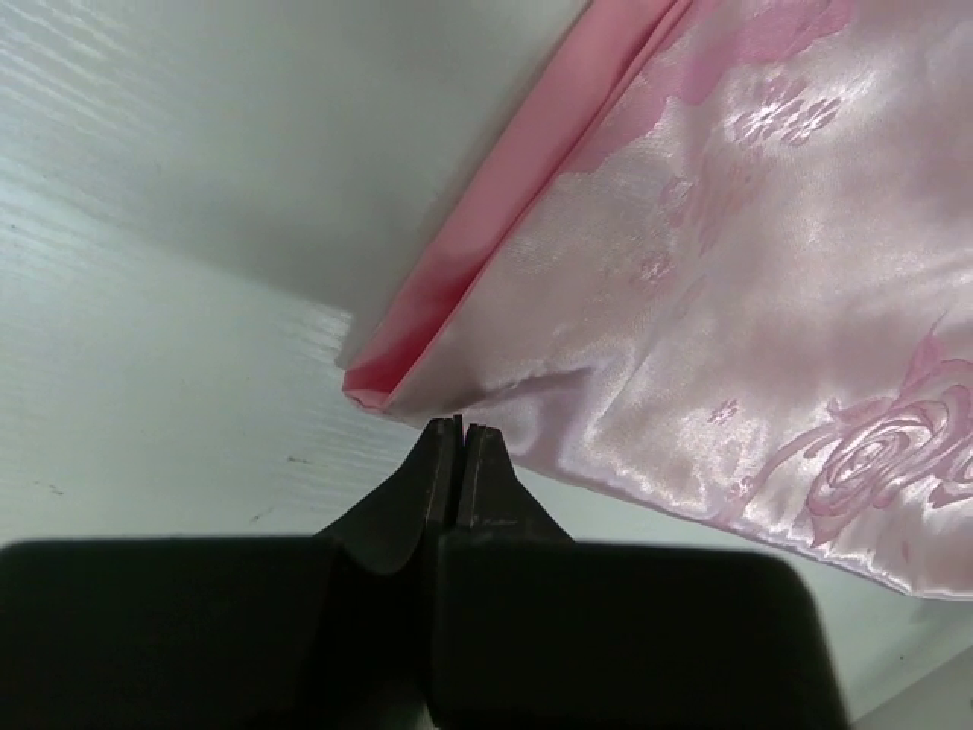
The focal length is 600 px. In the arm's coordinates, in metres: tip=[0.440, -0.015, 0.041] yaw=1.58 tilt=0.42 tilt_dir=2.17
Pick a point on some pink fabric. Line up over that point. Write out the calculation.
Pink fabric: pixel (697, 280)
Going straight down, the gripper lands at: (443, 397)
Offset right in the image ≈ 0.074 m
Offset up in the image ≈ 0.022 m
Image right, in the arm's axes = (cos(yaw), sin(yaw)) = (cos(1.58), sin(1.58)) = (-0.009, 1.000)
Image up, in the arm's axes = (-sin(yaw), cos(yaw)) = (-1.000, -0.009)
Move = offset right × image right + offset up × image up = 0.074 × (-0.009, 1.000) + 0.022 × (-1.000, -0.009) = (-0.023, 0.074) m
Goal = tip + move = (0.440, -0.015) + (-0.023, 0.074) = (0.417, 0.059) m
Length of the move = √((-0.023)² + 0.074²) = 0.077 m
Already lined up (within 0.02 m)? 0.077 ≥ 0.02, so no
